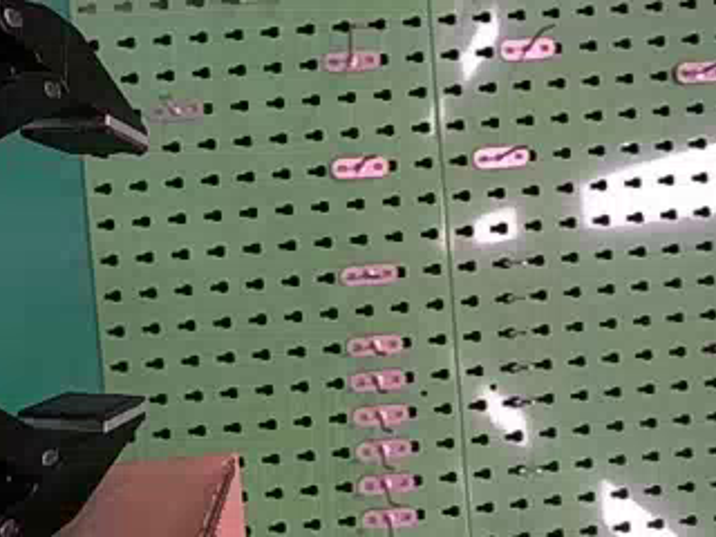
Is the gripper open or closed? The gripper is open.
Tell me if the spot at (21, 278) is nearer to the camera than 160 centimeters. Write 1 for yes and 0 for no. 1
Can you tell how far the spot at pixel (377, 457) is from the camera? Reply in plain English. The camera is 76.4 centimeters from the spot at pixel (377, 457).
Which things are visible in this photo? The photo shows a green perforated board, several pink hook mounts, a reddish-pink box-like object, and two black gripper fingers.
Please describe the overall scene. A green board with rows of dark keyhole-shaped openings fills most of the view, and pink mounts with hooks are attached to it, many of them arranged in a vertical column. Black gripper fingers extend from the left side, and a reddish-pink box-like object is partly visible at the lower left. Bright reflections appear on the right part of the board, and a teal surface is visible along the left edge.
